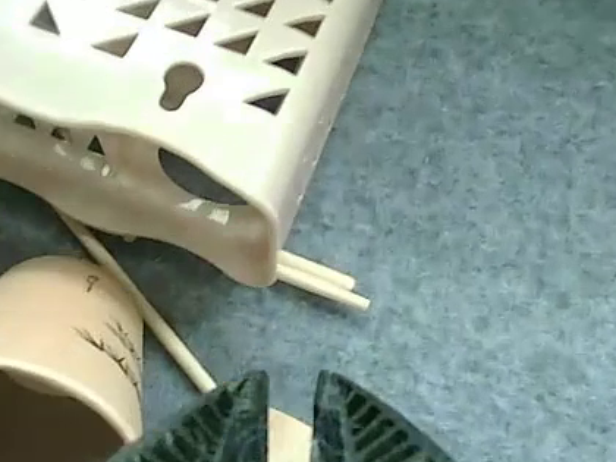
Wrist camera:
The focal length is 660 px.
Question: which one closer to camera, the spot at (x=499, y=355) or the basket at (x=192, y=28)?
Answer: the basket at (x=192, y=28)

Question: How much more depth does the spot at (x=569, y=398) have than the spot at (x=232, y=38)? Give it in inches.
Answer: 1.5 in

Question: Depth of the spot at (x=343, y=165) from the viewer? Give it in inches.
Answer: 10.8 in

Question: Camera-to-spot at (x=78, y=159) range? Give it in inches.
Answer: 9.0 in

Question: What's the distance to the spot at (x=386, y=341) from the camera position? Give it in inches.
Answer: 9.7 in

Question: At what distance from the camera does the spot at (x=355, y=379) appear? Give it in inches.
Answer: 9.4 in

Question: For the log: distance between the basket at (x=192, y=28) and the spot at (x=78, y=159)? Give it in inches.
Answer: 2.4 in

